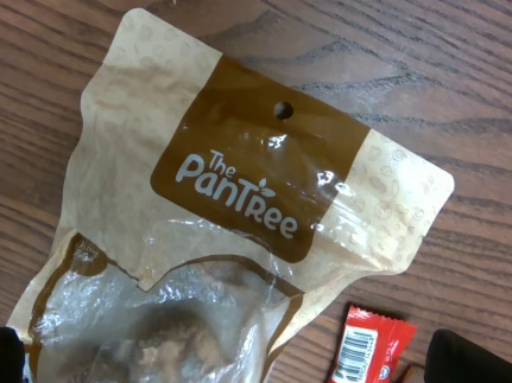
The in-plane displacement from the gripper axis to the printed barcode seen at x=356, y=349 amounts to 2.7 inches to the right and 2.8 inches down.
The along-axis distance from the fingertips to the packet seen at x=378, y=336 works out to 2.8 inches.
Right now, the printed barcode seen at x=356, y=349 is 4.8 inches from the gripper tips.
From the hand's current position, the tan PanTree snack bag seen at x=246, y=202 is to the right.
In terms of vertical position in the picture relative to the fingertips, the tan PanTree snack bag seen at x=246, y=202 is further up.
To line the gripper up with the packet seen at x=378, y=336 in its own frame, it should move 3.1 inches to the right and 2.5 inches down.
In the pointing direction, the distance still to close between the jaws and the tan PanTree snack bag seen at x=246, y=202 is 2.7 inches.
